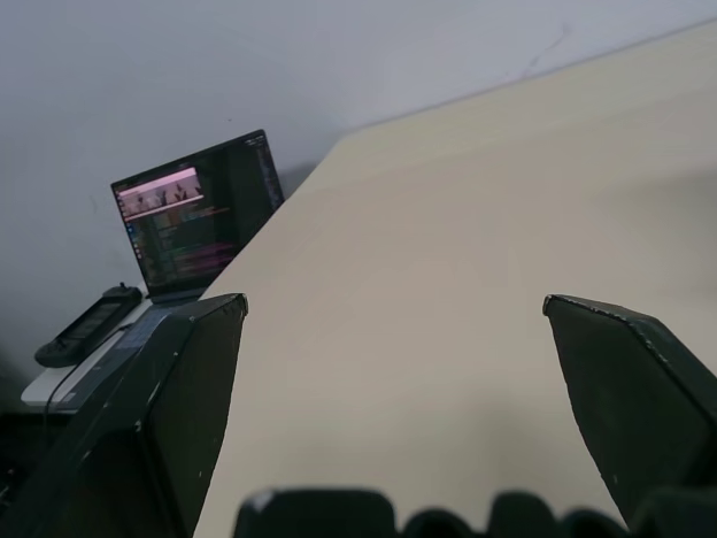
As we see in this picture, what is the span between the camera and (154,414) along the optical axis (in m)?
0.061

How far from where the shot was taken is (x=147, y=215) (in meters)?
0.812

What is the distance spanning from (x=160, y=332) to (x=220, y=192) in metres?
0.732

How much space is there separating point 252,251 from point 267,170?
31.5cm

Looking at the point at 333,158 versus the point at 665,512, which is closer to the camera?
the point at 665,512

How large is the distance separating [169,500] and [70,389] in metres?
0.757

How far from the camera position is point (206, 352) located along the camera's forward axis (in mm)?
78

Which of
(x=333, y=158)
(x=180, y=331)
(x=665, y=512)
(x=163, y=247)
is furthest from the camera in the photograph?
(x=163, y=247)

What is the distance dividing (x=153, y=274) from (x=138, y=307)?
6.9cm

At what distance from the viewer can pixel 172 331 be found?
7.3 cm

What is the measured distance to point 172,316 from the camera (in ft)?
0.254

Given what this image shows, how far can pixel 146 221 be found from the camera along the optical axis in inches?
32.20

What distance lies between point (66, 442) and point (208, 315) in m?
0.030

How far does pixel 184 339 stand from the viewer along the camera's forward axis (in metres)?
0.071

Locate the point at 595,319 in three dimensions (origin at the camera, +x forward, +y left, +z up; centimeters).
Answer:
(8.3, -4.4, -0.9)

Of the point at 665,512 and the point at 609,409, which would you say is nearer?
the point at 665,512

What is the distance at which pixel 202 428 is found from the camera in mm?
75

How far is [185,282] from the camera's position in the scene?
0.854m

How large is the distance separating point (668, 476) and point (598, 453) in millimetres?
17

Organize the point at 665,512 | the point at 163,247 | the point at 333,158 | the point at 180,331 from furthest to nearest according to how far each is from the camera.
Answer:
the point at 163,247, the point at 333,158, the point at 180,331, the point at 665,512

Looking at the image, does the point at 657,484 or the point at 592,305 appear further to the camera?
the point at 592,305

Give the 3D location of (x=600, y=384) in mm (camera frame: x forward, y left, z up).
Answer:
(81, -44, -21)

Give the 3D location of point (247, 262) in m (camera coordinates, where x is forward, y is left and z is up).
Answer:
(0.429, 0.105, 0.006)
